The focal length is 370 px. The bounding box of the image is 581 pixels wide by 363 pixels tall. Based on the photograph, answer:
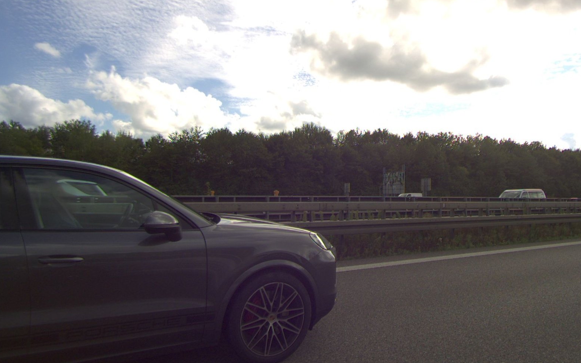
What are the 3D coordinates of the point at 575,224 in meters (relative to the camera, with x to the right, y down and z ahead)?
(11.17, 1.60, 13.64)

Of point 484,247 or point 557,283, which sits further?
point 484,247

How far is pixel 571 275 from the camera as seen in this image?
20.3ft

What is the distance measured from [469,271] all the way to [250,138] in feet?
227

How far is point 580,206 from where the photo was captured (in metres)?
14.2

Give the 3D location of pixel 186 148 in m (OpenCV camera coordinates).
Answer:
(-19.40, -6.04, 70.02)

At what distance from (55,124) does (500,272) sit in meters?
81.6

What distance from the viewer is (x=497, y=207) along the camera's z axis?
13.7 metres

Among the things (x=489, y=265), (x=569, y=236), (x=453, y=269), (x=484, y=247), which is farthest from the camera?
(x=569, y=236)

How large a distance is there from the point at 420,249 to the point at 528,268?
238 cm

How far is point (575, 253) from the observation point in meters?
8.34

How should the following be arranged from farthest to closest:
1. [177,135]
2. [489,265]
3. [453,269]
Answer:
[177,135] > [489,265] > [453,269]

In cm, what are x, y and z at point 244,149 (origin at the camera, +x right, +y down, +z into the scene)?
(-861, -577, 7034)

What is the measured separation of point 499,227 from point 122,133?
7595 centimetres

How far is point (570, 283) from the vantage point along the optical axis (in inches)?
224

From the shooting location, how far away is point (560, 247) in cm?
912

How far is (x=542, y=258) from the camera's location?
7743 millimetres

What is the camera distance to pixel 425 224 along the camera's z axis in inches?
378

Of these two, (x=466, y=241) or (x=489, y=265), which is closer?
(x=489, y=265)

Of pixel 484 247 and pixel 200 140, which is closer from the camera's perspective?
pixel 484 247

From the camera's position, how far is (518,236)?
1085 centimetres

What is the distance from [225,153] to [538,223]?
6046 cm

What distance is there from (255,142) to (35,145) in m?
36.9
